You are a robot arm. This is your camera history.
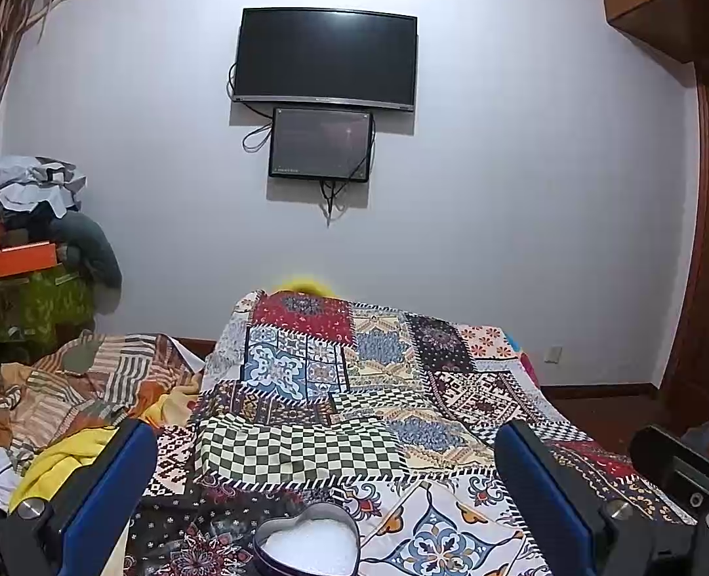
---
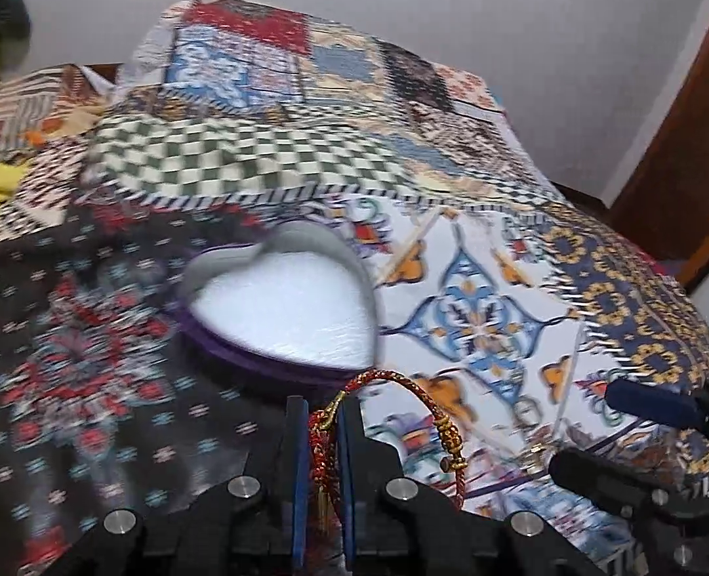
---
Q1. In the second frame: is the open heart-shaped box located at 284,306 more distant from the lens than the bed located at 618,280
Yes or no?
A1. no

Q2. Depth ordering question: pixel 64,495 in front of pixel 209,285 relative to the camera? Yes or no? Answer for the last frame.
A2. yes

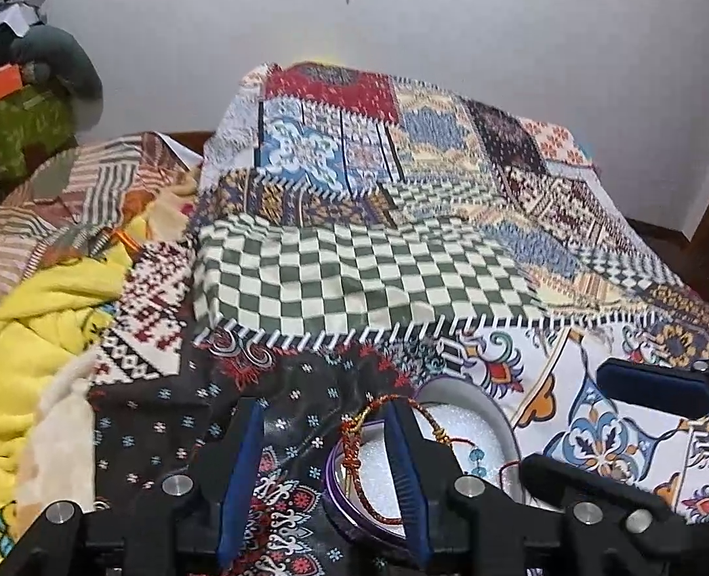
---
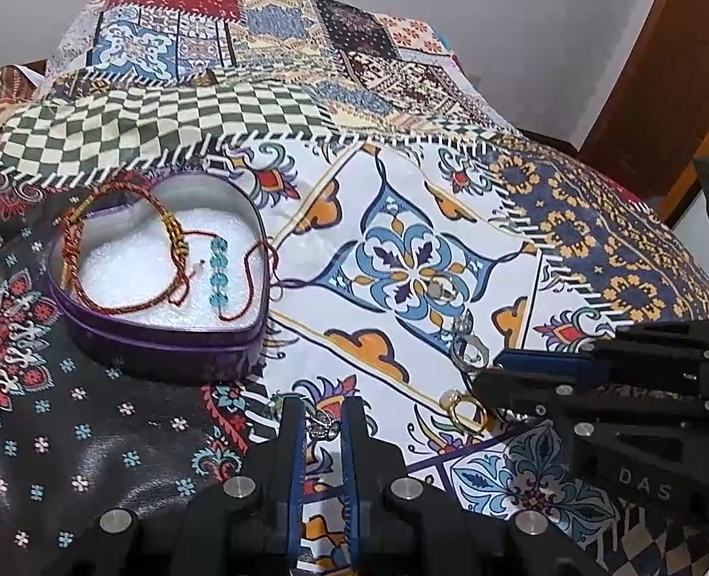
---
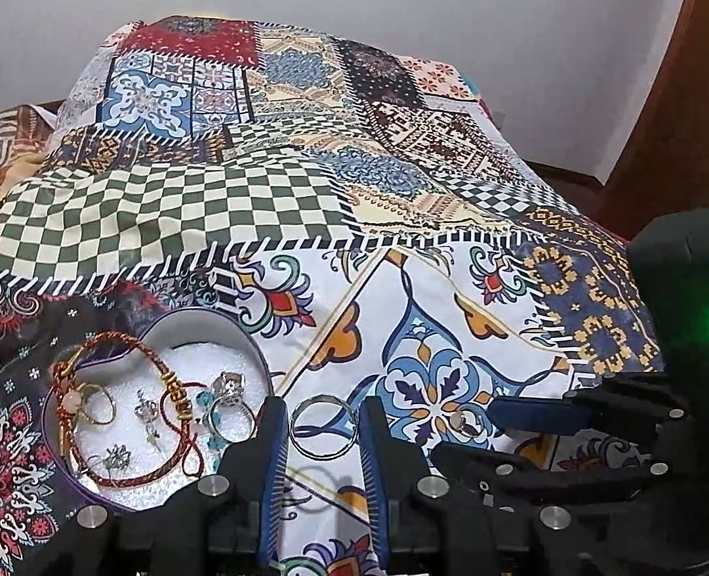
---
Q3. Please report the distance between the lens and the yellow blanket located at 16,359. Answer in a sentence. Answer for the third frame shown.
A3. From the lens, the yellow blanket located at 16,359 is about 0.26 meters away.

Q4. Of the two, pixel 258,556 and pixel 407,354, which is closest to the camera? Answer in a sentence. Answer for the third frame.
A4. The nearer to the camera, of pixel 258,556 and pixel 407,354, is pixel 258,556.

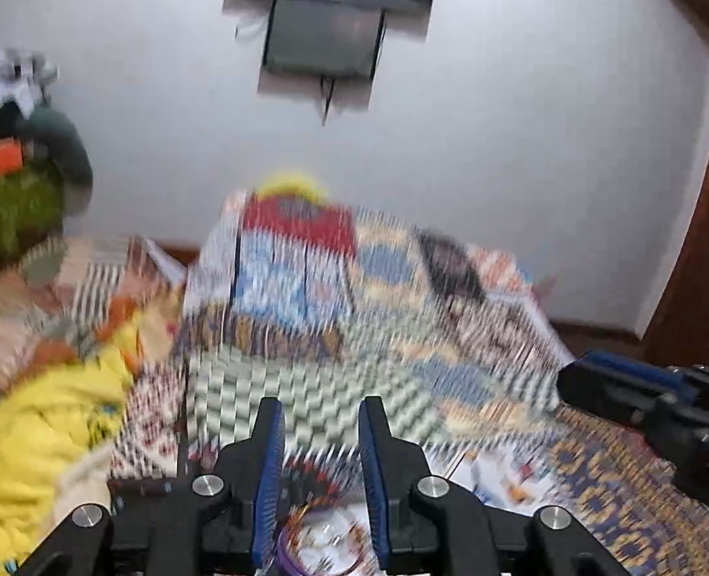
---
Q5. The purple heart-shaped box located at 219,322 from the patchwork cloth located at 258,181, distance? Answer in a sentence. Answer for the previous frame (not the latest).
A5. The direct distance between the purple heart-shaped box located at 219,322 and the patchwork cloth located at 258,181 works out to 0.13 meters.

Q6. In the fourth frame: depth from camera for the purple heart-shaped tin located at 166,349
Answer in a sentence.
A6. In camera coordinates, the purple heart-shaped tin located at 166,349 has a depth of 0.13 meters.

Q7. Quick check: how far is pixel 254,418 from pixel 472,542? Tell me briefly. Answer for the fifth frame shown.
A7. Going straight from pixel 254,418 to pixel 472,542 covers 0.11 meters.

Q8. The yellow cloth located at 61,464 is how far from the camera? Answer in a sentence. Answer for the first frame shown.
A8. In camera coordinates, the yellow cloth located at 61,464 has a depth of 0.41 meters.

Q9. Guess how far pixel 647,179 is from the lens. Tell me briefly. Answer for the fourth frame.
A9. Pixel 647,179 appears at a camera distance of 1.54 meters.

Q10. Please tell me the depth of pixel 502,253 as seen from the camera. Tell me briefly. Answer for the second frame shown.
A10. Pixel 502,253 appears at a camera distance of 0.30 meters.

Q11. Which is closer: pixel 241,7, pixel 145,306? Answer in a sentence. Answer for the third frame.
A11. Of pixel 241,7 and pixel 145,306, the camera is closer to pixel 145,306.

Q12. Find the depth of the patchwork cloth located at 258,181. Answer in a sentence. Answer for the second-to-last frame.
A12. In camera coordinates, the patchwork cloth located at 258,181 has a depth of 0.26 meters.

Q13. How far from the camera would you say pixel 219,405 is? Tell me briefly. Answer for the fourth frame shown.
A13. Pixel 219,405 is at a depth of 0.15 meters.

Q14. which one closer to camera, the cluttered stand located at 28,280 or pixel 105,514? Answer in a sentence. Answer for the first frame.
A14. Out of the cluttered stand located at 28,280 and pixel 105,514, closest to the camera is pixel 105,514.

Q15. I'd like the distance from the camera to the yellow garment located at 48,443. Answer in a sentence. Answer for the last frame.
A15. Measured from the camera, the yellow garment located at 48,443 is 0.32 meters away.

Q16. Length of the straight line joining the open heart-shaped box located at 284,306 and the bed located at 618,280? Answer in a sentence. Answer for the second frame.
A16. Taking depth into account, the open heart-shaped box located at 284,306 and the bed located at 618,280 are 0.28 meters apart.

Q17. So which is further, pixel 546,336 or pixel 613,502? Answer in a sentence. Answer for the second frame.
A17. Looking at pixel 546,336 and pixel 613,502, the one further back is pixel 546,336.

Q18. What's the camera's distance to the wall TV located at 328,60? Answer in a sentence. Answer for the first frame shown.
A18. The image puts the wall TV located at 328,60 at a depth of 1.43 meters.

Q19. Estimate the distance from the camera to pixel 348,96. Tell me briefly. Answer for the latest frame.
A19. In camera coordinates, pixel 348,96 has a depth of 1.39 meters.

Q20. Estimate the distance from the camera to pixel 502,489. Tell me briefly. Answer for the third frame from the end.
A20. Looking through the camera, pixel 502,489 is about 0.15 meters away.

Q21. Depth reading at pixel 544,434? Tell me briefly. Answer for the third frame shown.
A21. The depth of pixel 544,434 is 0.22 meters.

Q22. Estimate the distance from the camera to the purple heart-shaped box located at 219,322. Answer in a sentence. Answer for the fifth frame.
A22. Looking through the camera, the purple heart-shaped box located at 219,322 is about 0.17 meters away.

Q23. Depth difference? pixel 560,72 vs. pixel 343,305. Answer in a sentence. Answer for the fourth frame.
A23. Compared with pixel 343,305, pixel 560,72 is farther from the lens by 1.49 meters.

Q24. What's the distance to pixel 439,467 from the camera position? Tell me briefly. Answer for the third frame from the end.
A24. The range from the camera to pixel 439,467 is 0.15 meters.

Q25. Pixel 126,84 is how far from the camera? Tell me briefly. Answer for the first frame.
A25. The z-distance from the camera to pixel 126,84 is 1.44 meters.

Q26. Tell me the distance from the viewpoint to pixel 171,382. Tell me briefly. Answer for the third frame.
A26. Pixel 171,382 lies at roughly 0.21 meters from the camera.

